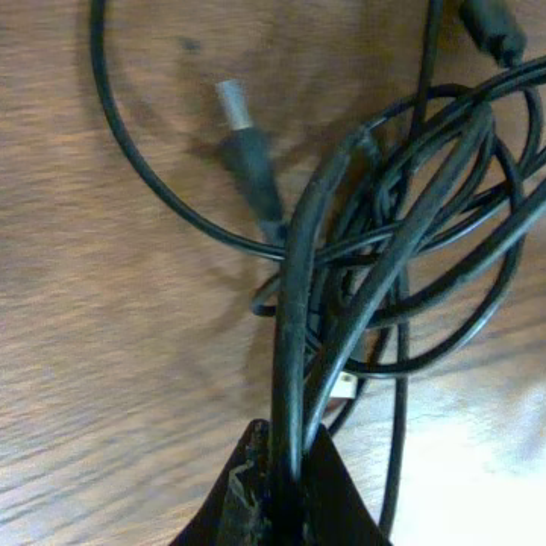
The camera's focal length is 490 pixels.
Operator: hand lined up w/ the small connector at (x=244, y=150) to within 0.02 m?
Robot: No
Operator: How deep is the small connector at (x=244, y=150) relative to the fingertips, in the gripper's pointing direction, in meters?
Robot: 0.072 m
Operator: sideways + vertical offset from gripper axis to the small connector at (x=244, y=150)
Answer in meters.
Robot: 0.015 m left and 0.042 m up
